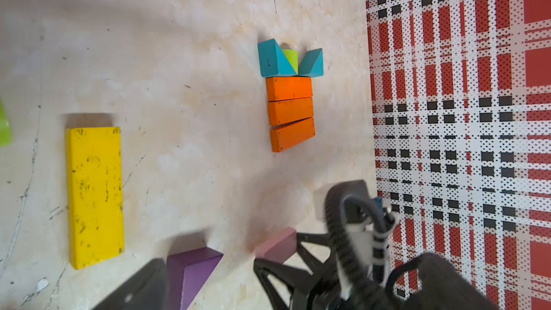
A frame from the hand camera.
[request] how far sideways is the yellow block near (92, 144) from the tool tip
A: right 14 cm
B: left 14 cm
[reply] B: left 14 cm
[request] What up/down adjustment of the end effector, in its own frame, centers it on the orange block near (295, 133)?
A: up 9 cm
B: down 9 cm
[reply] B: down 9 cm
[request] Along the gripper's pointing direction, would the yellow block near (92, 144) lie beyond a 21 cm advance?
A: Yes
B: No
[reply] B: No
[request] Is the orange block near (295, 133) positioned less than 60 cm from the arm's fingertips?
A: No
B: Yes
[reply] B: Yes
